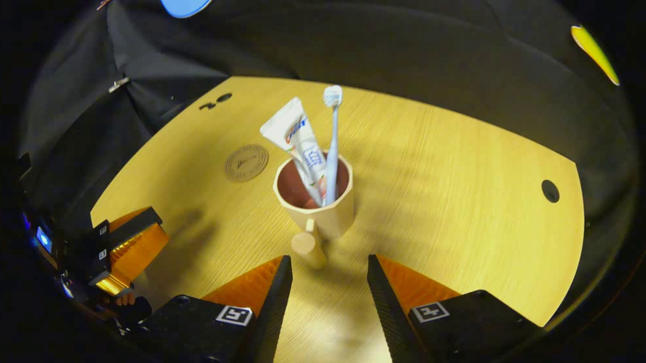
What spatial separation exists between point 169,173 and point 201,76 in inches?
17.23

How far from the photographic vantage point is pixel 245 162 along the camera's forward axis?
35.9 cm

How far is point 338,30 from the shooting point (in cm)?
28.0

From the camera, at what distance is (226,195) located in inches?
12.50

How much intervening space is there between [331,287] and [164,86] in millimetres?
871

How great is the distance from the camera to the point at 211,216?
29.6 cm

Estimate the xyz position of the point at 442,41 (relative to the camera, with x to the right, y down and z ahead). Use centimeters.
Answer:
(18.6, -24.1, 21.3)

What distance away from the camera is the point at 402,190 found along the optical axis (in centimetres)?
27.0

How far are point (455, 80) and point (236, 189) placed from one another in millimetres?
435

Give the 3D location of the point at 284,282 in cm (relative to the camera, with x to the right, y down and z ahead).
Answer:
(-2.4, 7.4, 11.9)

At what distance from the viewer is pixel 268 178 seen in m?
0.33

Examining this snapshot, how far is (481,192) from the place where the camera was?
0.24 m

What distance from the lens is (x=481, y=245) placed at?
193mm

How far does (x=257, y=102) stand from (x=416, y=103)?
1.279 ft

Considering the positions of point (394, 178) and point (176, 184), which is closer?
point (394, 178)

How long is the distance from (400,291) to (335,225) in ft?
0.39

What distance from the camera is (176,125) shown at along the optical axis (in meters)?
0.53

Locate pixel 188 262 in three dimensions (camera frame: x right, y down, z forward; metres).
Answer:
(-0.204, 0.145, 0.250)

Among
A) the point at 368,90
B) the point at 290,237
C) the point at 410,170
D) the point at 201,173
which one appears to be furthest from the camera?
the point at 368,90

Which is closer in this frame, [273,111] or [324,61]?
[324,61]

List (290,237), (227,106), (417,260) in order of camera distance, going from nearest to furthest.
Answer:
(417,260) < (290,237) < (227,106)

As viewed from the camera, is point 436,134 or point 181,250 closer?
point 181,250

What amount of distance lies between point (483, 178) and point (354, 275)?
0.796ft
